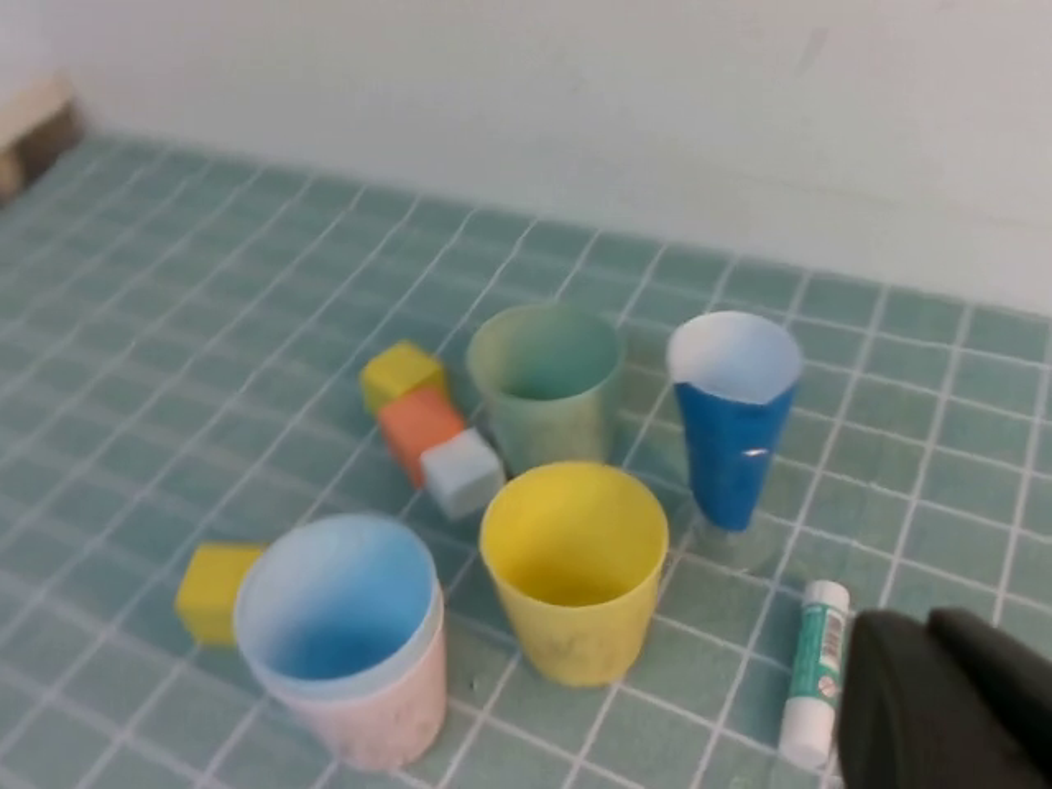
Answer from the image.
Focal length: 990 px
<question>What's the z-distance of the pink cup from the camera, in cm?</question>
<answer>38.8 centimeters</answer>
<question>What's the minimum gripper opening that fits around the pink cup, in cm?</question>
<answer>8.1 centimeters</answer>
